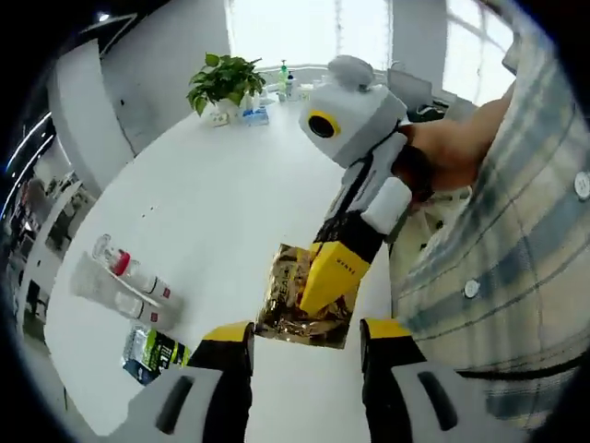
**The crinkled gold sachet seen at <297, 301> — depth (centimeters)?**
approx. 11.6 cm

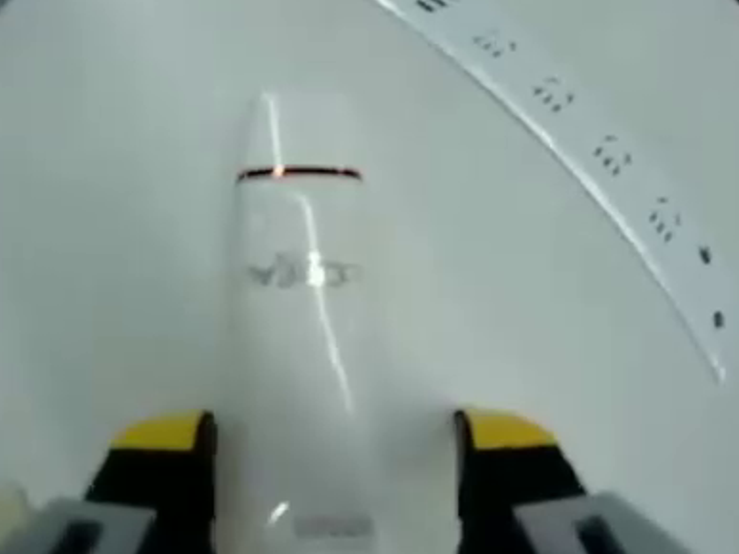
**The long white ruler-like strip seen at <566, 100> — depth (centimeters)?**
approx. 16.9 cm

